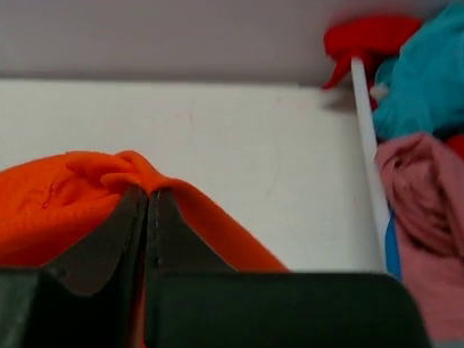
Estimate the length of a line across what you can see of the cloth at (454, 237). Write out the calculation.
True size ≈ 16.7 cm
Opposite edges: (454, 152), (454, 338)
Size in pixels = 338 - 152 = 186 px
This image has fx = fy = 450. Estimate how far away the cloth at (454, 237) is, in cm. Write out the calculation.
Distance = focal length · true size / size in pixels = 450 · 16.7 / 186 = 40.4 cm
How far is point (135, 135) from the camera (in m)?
0.677
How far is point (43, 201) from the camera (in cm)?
17.5
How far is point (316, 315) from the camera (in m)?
0.032
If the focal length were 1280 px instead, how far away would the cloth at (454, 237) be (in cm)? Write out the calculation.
Distance = focal length · true size / size in pixels = 1280 · 16.7 / 186 = 114.9 cm
